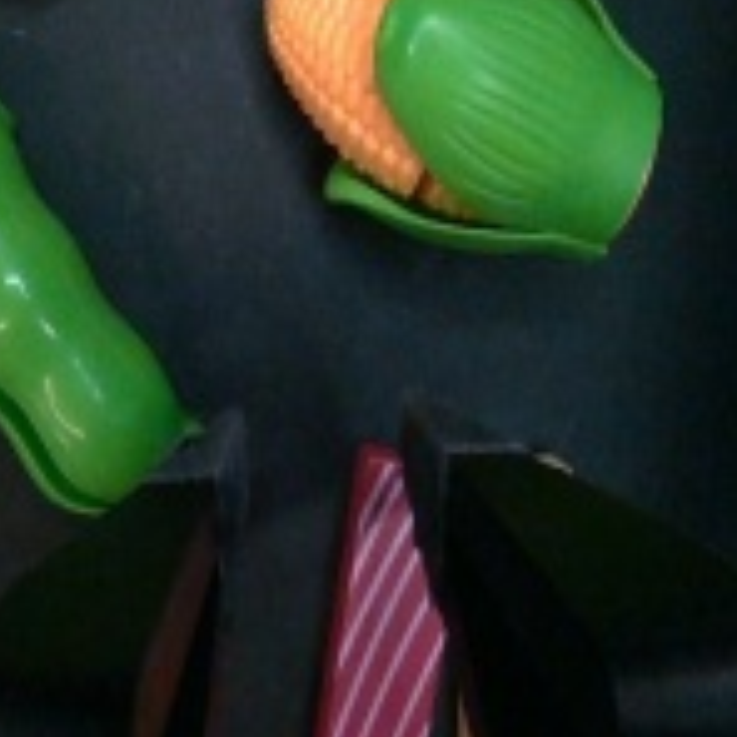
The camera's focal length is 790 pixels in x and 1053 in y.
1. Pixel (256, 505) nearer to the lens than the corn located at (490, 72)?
No.
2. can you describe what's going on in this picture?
a gripper's two dark jaws reach in from the bottom, with a striped reddish object between them. a toy corn cob in a green husk lies near the top, and a shiny green pod-like thing is at the left edge.
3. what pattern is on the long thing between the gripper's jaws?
it has pale diagonal stripes on a dark pinkish-red background.
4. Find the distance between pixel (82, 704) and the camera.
69 millimetres.
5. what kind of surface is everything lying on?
a plain dark surface
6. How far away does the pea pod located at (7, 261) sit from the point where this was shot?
131 millimetres.
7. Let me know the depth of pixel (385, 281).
170 millimetres.
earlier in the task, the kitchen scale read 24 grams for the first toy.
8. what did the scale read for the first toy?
the scale read 24 grams.
